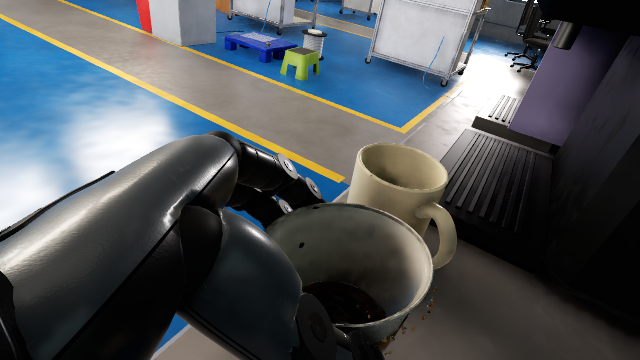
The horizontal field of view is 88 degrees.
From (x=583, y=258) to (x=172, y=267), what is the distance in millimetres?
343

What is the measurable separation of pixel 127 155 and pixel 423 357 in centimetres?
184.7

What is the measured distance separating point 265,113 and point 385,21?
88.77 inches

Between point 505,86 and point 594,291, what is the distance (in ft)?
15.26

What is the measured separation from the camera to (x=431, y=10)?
3.54 metres

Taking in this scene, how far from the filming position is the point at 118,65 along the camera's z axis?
2785 mm

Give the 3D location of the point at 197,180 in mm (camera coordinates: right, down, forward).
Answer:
(-35, 0, 95)

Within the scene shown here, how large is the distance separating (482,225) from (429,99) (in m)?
3.20

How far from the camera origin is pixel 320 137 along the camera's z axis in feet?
7.35

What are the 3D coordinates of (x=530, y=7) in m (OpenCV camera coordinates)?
(3.595, -2.946, 5.716)

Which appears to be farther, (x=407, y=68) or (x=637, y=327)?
(x=407, y=68)

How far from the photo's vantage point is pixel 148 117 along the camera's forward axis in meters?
2.11

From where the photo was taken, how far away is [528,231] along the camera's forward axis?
14.04 inches

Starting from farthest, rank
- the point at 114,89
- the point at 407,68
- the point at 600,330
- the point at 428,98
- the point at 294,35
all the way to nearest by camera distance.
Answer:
the point at 294,35, the point at 407,68, the point at 428,98, the point at 114,89, the point at 600,330

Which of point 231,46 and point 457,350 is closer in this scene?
point 457,350

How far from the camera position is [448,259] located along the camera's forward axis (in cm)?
25.7

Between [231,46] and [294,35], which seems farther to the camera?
[294,35]

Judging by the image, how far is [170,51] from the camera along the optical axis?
332.4 centimetres

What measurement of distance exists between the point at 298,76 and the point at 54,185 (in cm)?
221.9

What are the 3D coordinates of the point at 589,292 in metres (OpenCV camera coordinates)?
(0.238, 0.099, 0.296)

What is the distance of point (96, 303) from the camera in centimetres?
5.5

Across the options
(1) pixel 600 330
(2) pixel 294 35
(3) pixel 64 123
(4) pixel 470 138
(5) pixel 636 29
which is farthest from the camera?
(2) pixel 294 35

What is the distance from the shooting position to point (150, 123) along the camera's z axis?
204.8 cm
